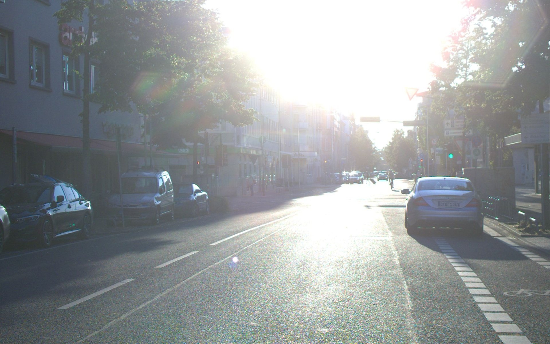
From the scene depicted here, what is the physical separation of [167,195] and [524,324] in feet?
71.9

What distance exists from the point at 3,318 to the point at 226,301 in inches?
107

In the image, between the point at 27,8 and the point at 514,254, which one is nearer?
the point at 514,254

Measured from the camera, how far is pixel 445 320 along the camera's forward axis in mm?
10780

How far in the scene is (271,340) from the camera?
30.9 feet

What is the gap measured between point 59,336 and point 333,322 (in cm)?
292

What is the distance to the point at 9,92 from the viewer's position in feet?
100

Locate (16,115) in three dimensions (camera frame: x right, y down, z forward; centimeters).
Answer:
(-814, -168, 3109)

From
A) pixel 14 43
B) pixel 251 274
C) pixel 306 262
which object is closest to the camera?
pixel 251 274

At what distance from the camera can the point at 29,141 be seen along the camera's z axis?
3116cm

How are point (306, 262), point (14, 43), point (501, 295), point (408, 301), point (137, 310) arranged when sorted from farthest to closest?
point (14, 43) > point (306, 262) > point (501, 295) > point (408, 301) > point (137, 310)

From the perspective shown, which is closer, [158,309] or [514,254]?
[158,309]

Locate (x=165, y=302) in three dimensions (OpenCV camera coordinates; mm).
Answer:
(-1349, 1665, 12275)

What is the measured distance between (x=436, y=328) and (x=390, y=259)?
8384 mm

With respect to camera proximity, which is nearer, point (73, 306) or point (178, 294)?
point (73, 306)

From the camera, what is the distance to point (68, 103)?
1419 inches

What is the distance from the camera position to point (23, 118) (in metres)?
31.6

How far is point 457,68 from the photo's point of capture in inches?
1815

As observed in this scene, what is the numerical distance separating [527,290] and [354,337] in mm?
5106

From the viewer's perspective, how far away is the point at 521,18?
85.9 feet

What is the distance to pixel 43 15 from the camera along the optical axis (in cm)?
3360

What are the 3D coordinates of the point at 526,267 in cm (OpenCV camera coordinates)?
(451, 176, 1750)

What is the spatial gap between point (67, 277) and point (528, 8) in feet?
51.1
